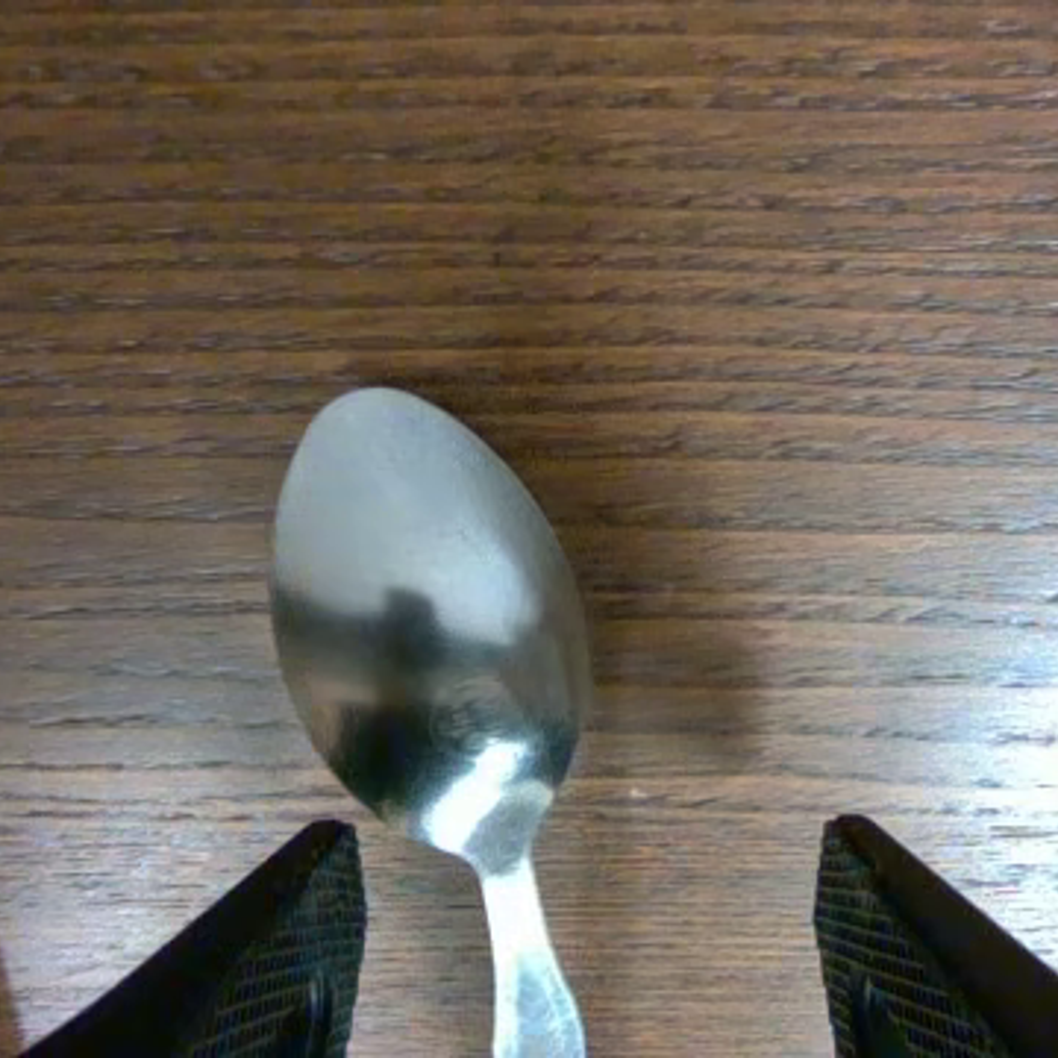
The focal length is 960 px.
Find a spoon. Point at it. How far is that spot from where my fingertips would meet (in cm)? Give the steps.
Where the fingertips would meet: at (587, 869), depth ≈ 9.5 cm
Spoon: at (427, 603), depth ≈ 8.9 cm
Ahead = object depth − fingertip depth = 8.9 − 9.5 = -0.6 cm
Right of the fingertips ≈ -1.5 cm
Down from the fingertips ≈ -2.7 cm
Total distance = √(ahead² + right² + down²) = √((-0.6)² + (-1.5)² + (-2.7)²) = 3.1 cm
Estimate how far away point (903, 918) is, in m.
0.071
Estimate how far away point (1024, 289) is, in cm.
8.6
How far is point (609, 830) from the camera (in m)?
0.110
